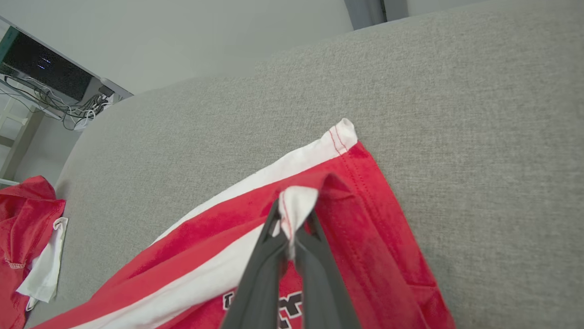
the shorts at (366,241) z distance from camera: 5 inches.
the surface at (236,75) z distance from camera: 12 inches.
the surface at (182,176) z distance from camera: 10 inches.
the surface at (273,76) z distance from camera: 10 inches.
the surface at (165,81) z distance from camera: 35 inches.
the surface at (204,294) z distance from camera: 5 inches.
